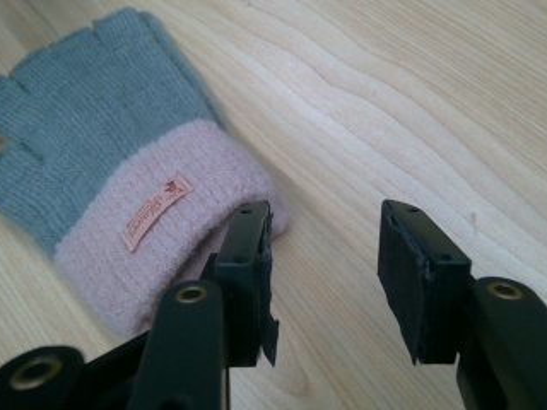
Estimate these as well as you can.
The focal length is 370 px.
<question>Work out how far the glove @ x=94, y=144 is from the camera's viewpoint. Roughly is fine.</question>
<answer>The camera is 19 centimeters from the glove @ x=94, y=144.</answer>
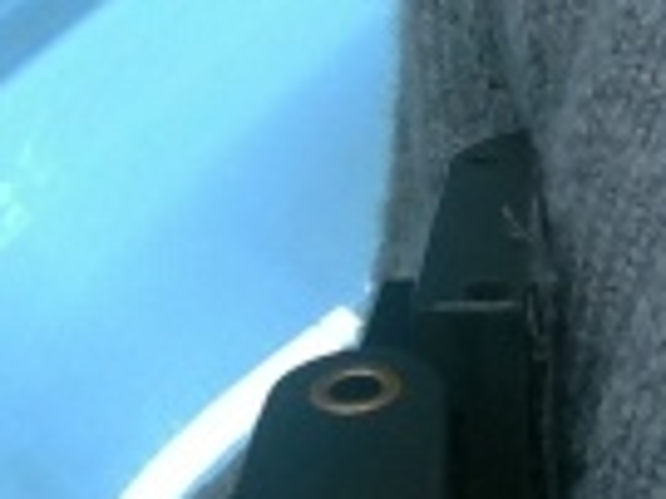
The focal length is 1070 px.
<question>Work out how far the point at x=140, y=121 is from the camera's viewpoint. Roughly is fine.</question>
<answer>The camera is 25 centimeters from the point at x=140, y=121.</answer>
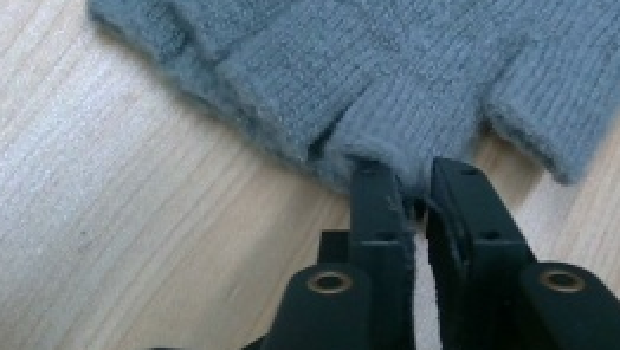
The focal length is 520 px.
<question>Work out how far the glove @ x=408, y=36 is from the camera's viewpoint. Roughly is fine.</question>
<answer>The camera is 12 centimeters from the glove @ x=408, y=36.</answer>
